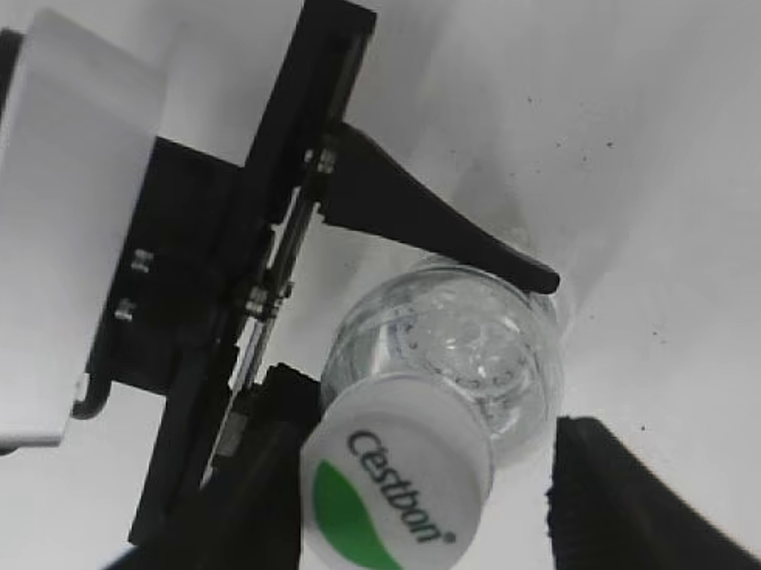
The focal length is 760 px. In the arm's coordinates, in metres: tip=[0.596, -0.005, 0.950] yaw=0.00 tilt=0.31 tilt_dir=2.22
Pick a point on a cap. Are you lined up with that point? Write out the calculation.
Cap: at (395, 502)
Where the gripper would land: (427, 478)
Error right in the image: about -0.003 m
Error up in the image: about -0.001 m
Image right, in the arm's axes = (cos(yaw), sin(yaw)) = (cos(0.00), sin(0.00)) = (1.000, 0.000)
Image up, in the arm's axes = (-sin(yaw), cos(yaw)) = (0.000, 1.000)
Move = error right * image right + error up * image up = -0.003 * (1.000, 0.000) + (-0.001) * (0.000, 1.000) = (-0.003, -0.001) m
Target = tip + move = (0.596, -0.005) + (-0.003, -0.001) = (0.593, -0.006) m
Length of the move = sqrt((-0.003)^2 + (-0.001)^2) = 0.003 m
Lined up (within 0.02 m)? 0.003 < 0.02, so yes
